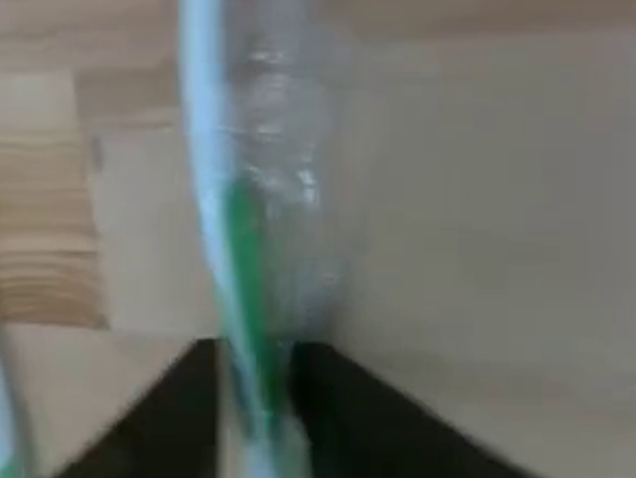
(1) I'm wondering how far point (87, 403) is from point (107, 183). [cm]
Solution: 4.0 cm
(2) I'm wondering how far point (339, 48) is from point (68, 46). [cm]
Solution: 3.9 cm
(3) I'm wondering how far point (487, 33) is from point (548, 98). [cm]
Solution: 1.0 cm
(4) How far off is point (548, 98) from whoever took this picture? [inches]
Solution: 3.4 in
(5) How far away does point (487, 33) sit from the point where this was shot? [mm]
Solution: 85 mm
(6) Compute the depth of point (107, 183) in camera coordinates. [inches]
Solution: 4.0 in
